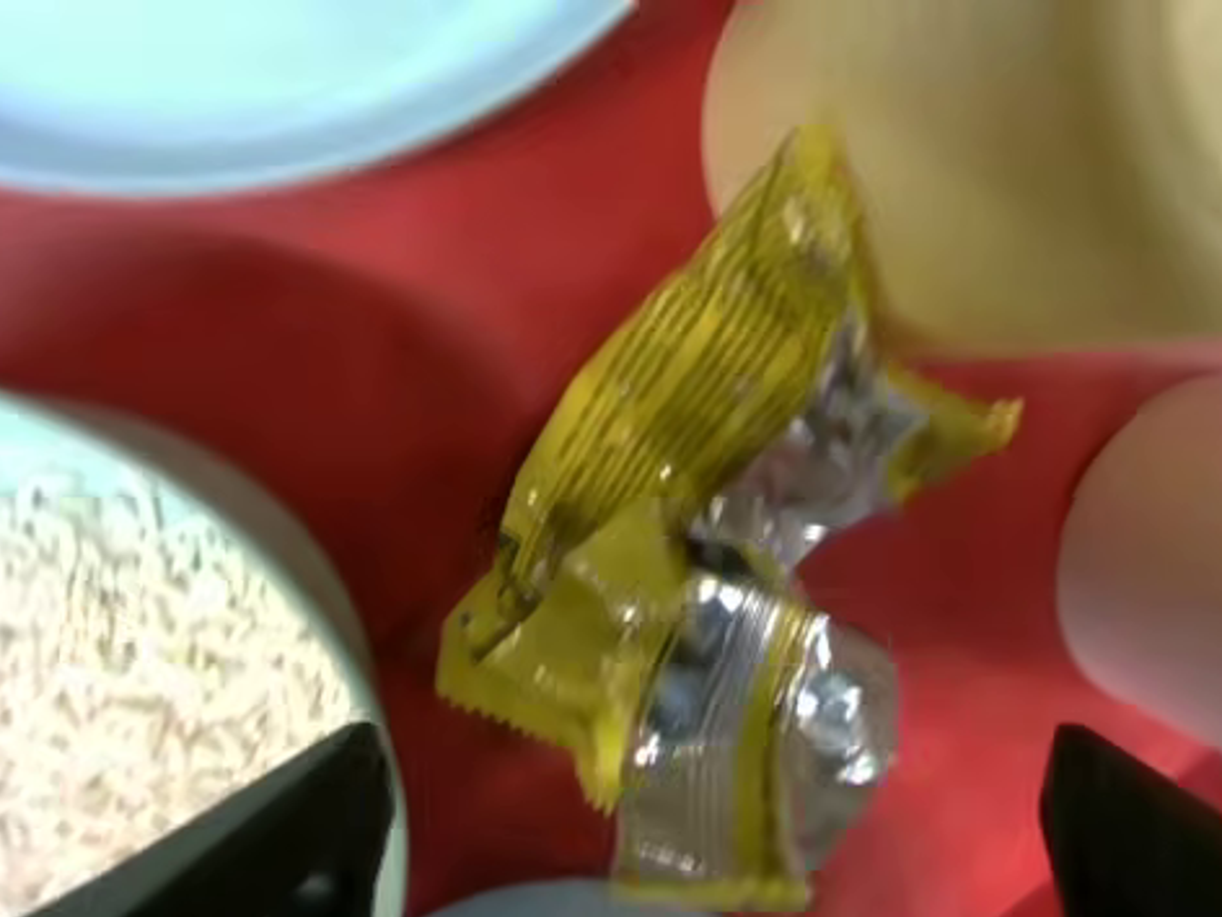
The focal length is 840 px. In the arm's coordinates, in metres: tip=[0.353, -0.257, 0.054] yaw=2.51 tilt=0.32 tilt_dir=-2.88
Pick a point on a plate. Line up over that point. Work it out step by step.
Plate: at (133, 99)
Spot straight below the gripper: (711, 756)
Error right in the image ≈ -0.073 m
Error up in the image ≈ 0.078 m
Image right, in the arm's axes = (cos(yaw), sin(yaw)) = (cos(2.51), sin(2.51)) = (-0.807, 0.590)
Image up, in the arm's axes = (-sin(yaw), cos(yaw)) = (-0.590, -0.807)
Move = error right × image right + error up × image up = -0.073 × (-0.807, 0.590) + 0.078 × (-0.590, -0.807) = (0.013, -0.106) m
Target = tip + move = (0.353, -0.257) + (0.013, -0.106) = (0.366, -0.363) m
Distance to move = √(0.013² + (-0.106)²) = 0.107 m
Lined up to begin with (within 0.02 m)? 0.107 ≥ 0.02, so no
